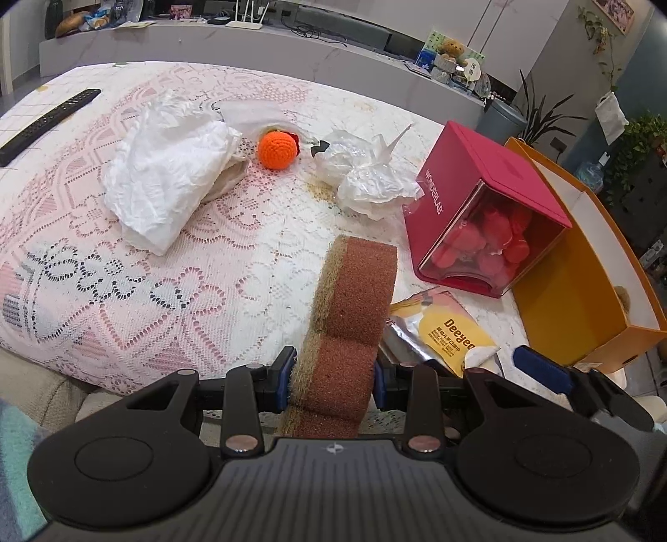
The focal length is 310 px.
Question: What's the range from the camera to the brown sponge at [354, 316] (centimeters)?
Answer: 11.9

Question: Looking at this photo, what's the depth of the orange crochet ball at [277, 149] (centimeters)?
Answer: 29.2

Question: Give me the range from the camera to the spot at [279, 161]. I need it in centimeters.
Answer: 30.2

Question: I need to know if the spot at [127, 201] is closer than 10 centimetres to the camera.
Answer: No

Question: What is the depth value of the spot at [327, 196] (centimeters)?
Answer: 31.2

